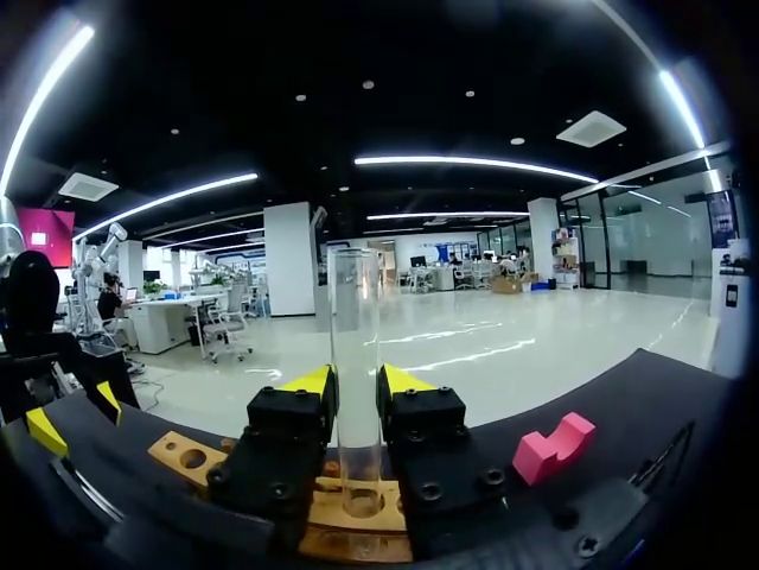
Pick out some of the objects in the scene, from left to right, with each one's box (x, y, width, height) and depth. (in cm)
- white desk: [127, 293, 97, 64]; 259.8 cm
- green potted plant: [143, 280, 24, 19]; 299.9 cm
- white office chair: [203, 283, 50, 80]; 253.8 cm
- white office chair: [410, 267, 22, 26]; 564.3 cm
- white desk: [428, 266, 26, 25]; 566.8 cm
- white office chair: [454, 265, 20, 25]; 563.0 cm
- white office chair: [472, 262, 21, 28]; 556.5 cm
- cardboard box: [491, 277, 31, 17]; 535.2 cm
- white office chair: [503, 259, 15, 18]; 539.4 cm

